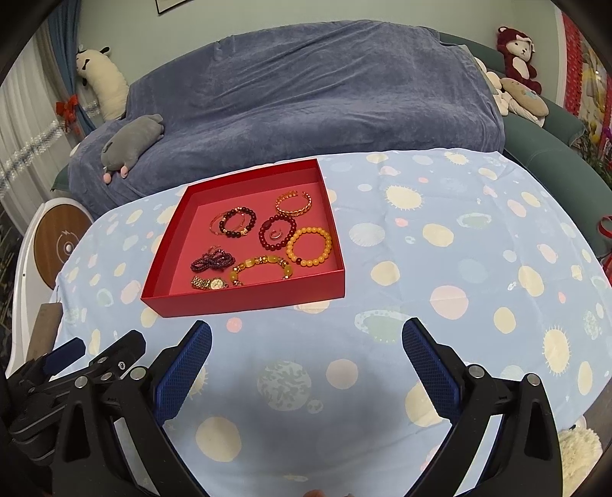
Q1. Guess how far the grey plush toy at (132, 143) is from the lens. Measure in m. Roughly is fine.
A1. About 0.85 metres

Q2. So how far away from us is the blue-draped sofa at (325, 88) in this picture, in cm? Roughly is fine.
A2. About 94 centimetres

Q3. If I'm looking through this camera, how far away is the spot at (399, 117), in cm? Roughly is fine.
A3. About 78 centimetres

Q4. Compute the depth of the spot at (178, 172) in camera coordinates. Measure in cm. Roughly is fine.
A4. About 85 centimetres

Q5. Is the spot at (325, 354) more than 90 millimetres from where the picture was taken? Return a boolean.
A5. True

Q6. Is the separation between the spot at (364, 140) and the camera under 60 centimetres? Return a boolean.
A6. False

